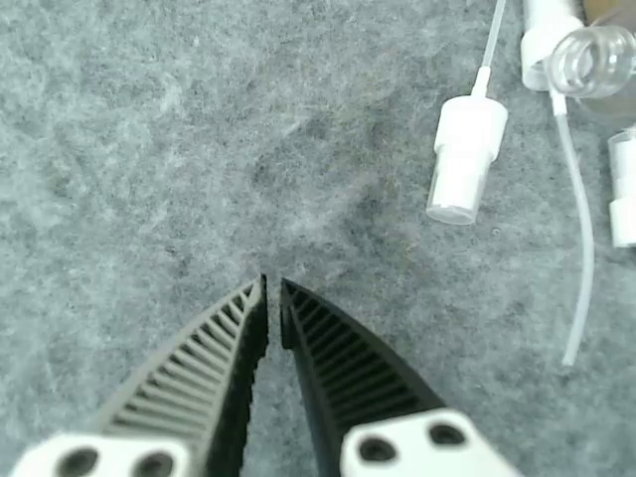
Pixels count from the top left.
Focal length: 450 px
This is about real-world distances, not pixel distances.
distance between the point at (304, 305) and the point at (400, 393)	42 millimetres.
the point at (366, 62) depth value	169 millimetres.
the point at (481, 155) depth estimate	152 millimetres.
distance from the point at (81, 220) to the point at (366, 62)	116 millimetres.
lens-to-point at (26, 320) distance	144 millimetres.
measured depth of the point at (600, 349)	154 millimetres.
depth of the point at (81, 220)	152 millimetres.
